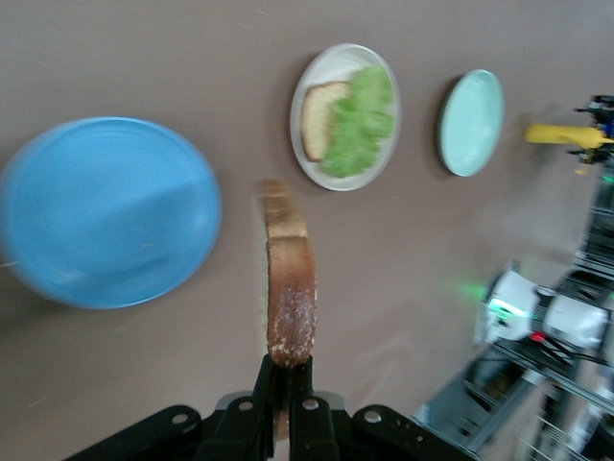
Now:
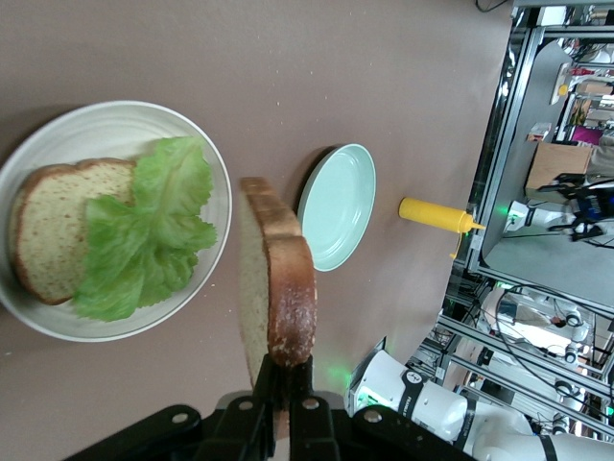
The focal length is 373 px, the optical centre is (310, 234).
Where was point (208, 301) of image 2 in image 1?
[381, 184]
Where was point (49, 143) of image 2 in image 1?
[316, 71]
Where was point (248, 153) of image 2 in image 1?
[406, 79]
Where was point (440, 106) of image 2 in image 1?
[569, 31]
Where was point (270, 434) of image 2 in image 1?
on the gripper
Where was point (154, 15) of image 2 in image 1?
out of view
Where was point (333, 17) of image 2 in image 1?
out of view
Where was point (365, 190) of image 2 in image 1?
[492, 111]
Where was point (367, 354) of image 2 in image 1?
[497, 273]
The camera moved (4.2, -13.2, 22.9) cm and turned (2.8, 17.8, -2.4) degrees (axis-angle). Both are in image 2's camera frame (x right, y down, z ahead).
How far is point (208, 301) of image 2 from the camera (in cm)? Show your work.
In image 1: (381, 184)
Lens distortion: small
Corrected for the turn = (381, 184) rotated by (-2.8, -17.8, 2.4) degrees = (266, 204)
Parallax in y = 204 - 301 = -97 px
Pixels from centre = 204 - 234 = -30 px
Depth = (focal length * move down - pixels from centre * move ahead) / parallax = (373 * (-13.2) - (-30) * 22.9) / (-97) = (-4923.6 - (-687)) / (-97) = -4236.6 / (-97) = 43.7 cm
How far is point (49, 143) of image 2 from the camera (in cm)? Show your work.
In image 1: (316, 71)
Lens distortion: small
Corrected for the turn = (316, 71) rotated by (-2.8, -17.8, 2.4) degrees = (205, 84)
Parallax in x = 205 - 49 = 156 px
Pixels from centre = 205 - 310 = -105 px
Depth = (focal length * move right - pixels from centre * move ahead) / parallax = (373 * 4.2 - (-105) * 22.9) / 156 = (1566.6 - (-2404.5)) / 156 = 3971.1 / 156 = 25.5 cm
